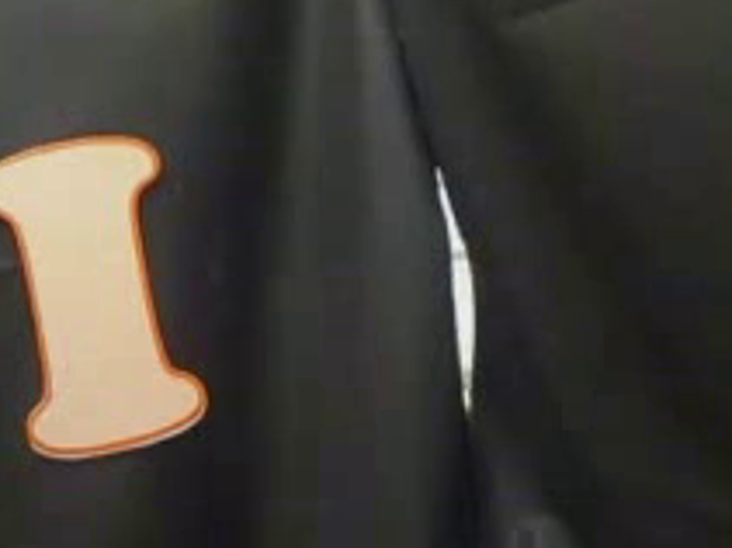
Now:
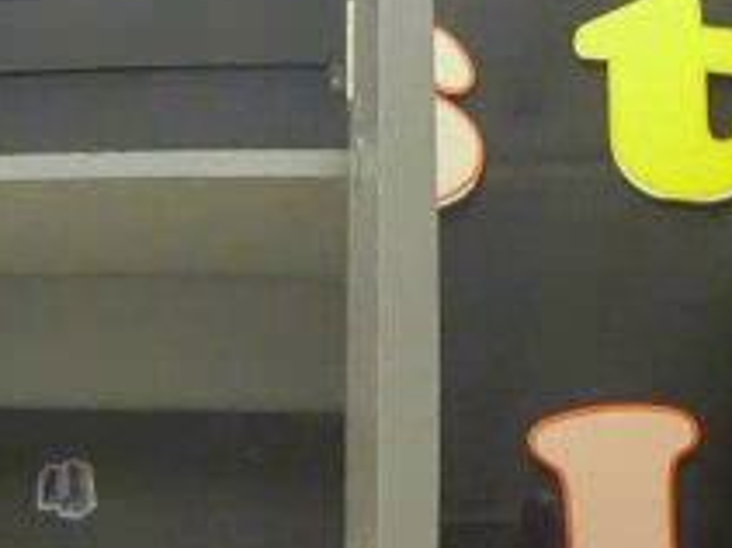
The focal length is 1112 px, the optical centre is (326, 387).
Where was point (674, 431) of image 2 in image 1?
[133, 164]
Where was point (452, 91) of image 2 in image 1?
out of view
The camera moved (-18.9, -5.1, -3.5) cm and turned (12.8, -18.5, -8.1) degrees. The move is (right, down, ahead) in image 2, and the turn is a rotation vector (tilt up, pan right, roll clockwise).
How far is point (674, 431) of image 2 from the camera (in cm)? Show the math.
In image 1: (133, 164)
Lens distortion: too large to triangulate
Estimated depth ≈ 115.9 cm
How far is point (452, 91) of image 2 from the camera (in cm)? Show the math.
In image 1: out of view, so can't triangulate
Estimated depth ≈ 124.3 cm
